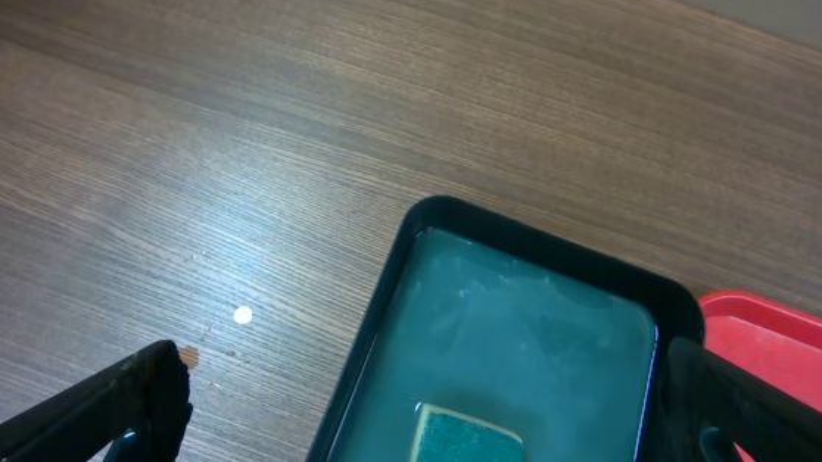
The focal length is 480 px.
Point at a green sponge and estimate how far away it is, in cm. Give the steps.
Position in the image: (455, 439)
Endpoints: (416, 432), (513, 432)
Apparent size = 513 - 416 = 97 px
Physical size ≈ 5.2 cm
Depth = focal length * physical size / apparent size = 480 * 5.2 / 97 = 25.7 cm
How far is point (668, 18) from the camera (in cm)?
41.3
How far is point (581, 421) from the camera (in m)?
0.285
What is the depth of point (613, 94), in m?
0.378
